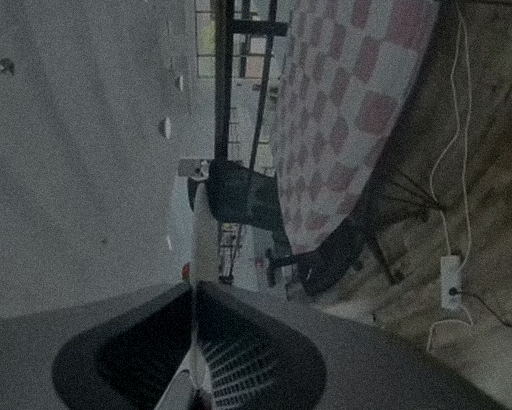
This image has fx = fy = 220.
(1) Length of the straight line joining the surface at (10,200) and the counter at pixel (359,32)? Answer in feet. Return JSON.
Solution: {"estimate_ft": 12.2}
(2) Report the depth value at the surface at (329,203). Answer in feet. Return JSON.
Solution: {"estimate_ft": 2.1}
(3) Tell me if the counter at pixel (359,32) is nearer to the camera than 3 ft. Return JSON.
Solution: {"estimate": true}
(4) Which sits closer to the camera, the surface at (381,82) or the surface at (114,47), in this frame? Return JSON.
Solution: {"estimate": "surface at (381,82)"}
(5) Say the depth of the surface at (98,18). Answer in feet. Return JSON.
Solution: {"estimate_ft": 8.7}
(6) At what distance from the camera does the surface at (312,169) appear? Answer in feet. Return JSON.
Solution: {"estimate_ft": 2.3}
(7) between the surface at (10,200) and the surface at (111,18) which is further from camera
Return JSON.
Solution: {"estimate": "surface at (111,18)"}
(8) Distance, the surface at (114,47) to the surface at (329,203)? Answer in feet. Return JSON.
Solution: {"estimate_ft": 17.3}
